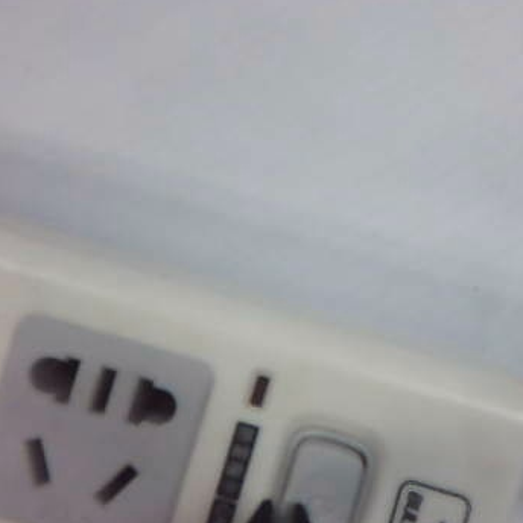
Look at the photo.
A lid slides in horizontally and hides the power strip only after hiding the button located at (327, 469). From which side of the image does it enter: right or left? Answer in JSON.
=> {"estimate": "right"}
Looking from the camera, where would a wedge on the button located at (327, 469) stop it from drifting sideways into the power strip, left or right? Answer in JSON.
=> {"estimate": "left"}
